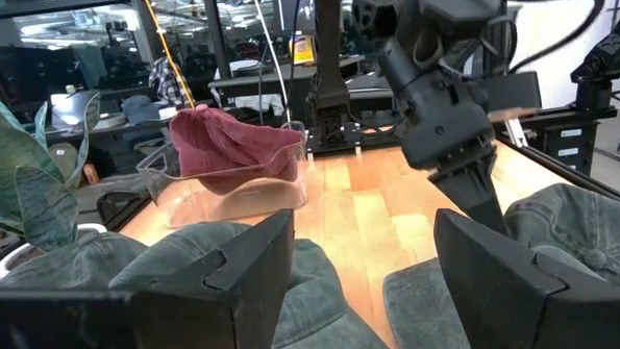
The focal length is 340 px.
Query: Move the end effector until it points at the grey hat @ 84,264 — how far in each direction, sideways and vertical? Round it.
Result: left: 25 cm / down: 14 cm
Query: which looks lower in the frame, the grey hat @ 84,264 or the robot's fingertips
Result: the grey hat @ 84,264
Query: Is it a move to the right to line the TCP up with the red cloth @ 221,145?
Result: no
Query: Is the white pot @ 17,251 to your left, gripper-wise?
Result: yes
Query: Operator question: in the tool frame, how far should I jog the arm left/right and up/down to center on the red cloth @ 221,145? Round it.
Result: left: 19 cm / down: 9 cm
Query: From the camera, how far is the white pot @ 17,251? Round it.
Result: 36 cm
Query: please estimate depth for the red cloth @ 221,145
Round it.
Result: 51 cm
